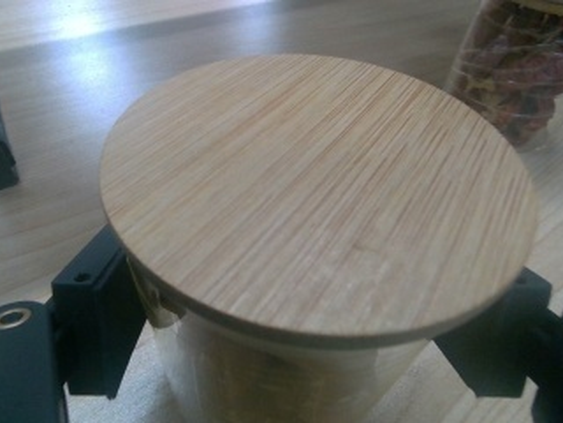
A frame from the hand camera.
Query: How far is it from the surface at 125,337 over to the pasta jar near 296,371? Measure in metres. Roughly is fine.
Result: They're about 0.04 metres apart.
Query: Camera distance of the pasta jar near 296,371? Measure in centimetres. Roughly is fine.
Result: I'd say 5 centimetres.
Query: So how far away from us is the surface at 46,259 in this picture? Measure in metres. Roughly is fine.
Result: I'd estimate 0.14 metres.
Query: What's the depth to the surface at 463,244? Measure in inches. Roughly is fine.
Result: Roughly 2 inches.
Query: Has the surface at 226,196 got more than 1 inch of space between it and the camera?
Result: yes
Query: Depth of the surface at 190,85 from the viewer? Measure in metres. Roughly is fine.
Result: Roughly 0.08 metres from the viewpoint.
